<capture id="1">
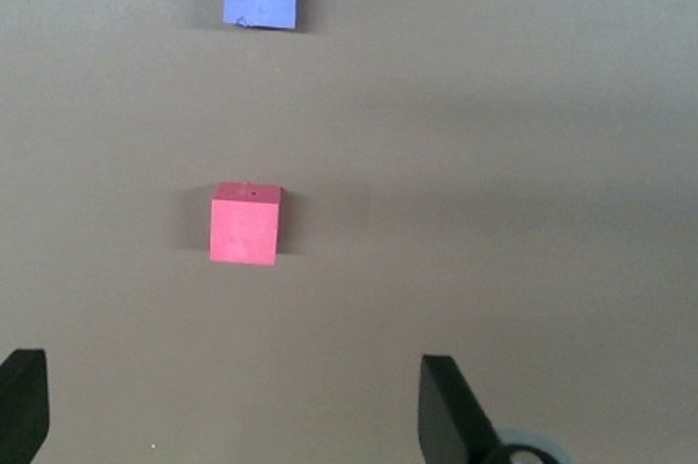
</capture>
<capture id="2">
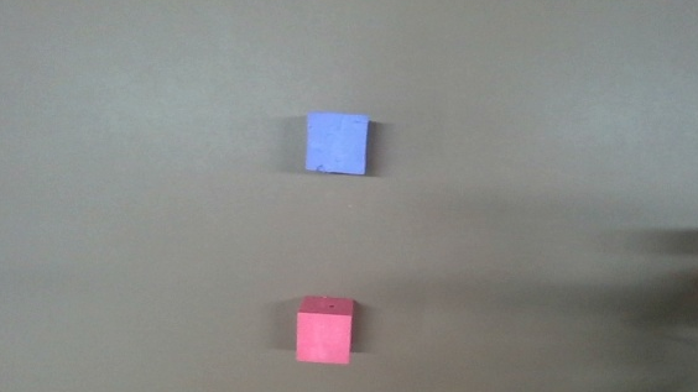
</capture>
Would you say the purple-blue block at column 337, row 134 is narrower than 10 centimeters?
yep

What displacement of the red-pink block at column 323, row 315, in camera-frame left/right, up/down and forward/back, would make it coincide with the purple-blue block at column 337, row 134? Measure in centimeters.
1.8 centimeters right, 18.9 centimeters up, 4.7 centimeters back

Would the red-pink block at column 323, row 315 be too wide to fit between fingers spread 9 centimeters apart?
nope

